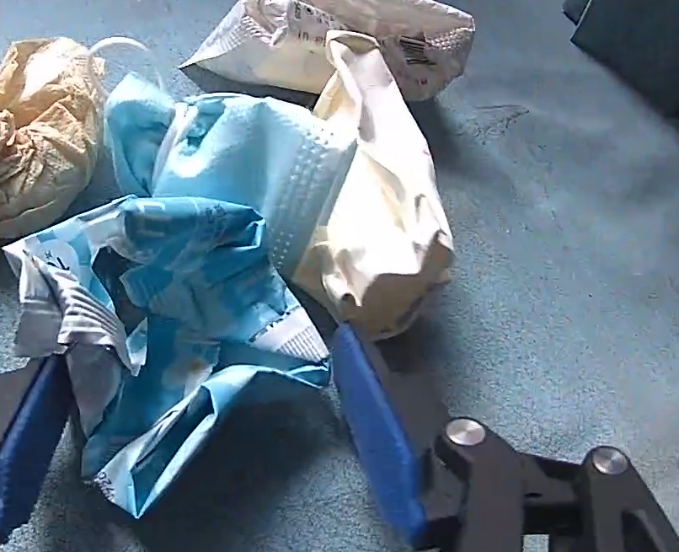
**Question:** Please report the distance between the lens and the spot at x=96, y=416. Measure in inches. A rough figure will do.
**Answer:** Approximately 4 in.

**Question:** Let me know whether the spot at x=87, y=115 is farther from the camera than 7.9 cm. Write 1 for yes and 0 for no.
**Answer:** 1

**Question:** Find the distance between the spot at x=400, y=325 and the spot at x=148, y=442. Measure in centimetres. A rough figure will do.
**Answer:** About 7 cm.

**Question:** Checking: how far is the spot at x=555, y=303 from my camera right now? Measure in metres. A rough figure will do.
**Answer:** 0.18 m.

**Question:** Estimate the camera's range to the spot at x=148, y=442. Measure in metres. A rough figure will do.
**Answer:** It's 0.10 m away.

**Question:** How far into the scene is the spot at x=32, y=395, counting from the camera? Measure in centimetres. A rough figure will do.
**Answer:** Estimated at 8 cm.

